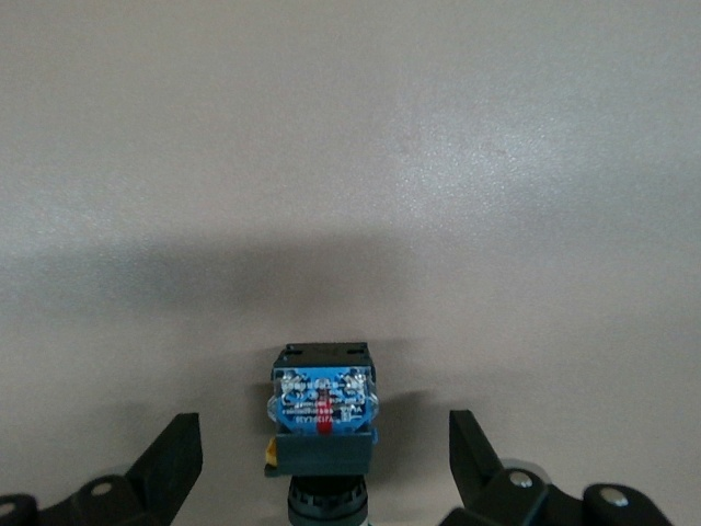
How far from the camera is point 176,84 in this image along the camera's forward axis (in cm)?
15.5

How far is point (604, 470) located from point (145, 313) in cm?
19.4

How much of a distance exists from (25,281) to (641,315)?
9.43 inches

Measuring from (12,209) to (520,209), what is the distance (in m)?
0.193

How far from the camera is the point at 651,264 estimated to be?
6.39 inches

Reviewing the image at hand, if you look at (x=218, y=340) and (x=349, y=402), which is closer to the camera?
(x=349, y=402)

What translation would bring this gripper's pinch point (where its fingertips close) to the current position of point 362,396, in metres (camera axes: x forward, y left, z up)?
(-0.027, -0.014, 0.017)

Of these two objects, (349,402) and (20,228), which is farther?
(20,228)

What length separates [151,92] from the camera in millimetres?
155

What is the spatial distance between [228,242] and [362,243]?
51 millimetres

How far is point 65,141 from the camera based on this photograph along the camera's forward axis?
0.514ft

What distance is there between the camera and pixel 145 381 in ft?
0.546

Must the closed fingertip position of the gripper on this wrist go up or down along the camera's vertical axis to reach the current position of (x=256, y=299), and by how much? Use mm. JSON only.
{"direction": "up", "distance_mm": 46}

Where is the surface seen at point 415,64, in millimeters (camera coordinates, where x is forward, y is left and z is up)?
(154, -23, 73)

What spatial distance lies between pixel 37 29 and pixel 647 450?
0.284 m

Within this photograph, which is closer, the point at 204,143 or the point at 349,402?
the point at 349,402

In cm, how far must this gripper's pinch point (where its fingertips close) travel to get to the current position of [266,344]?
3.7

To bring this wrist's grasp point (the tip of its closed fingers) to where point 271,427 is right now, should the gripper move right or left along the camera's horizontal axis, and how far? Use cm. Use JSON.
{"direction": "left", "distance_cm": 2.2}

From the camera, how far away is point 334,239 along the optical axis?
0.161 meters

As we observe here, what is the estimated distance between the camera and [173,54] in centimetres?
15.3

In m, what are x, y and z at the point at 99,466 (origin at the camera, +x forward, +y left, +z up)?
(0.170, 0.103, -0.082)

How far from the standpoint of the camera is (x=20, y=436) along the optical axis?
0.553ft

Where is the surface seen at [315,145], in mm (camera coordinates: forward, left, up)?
(157, 14, 44)

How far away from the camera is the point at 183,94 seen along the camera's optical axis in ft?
0.508

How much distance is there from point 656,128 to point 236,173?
0.518 feet
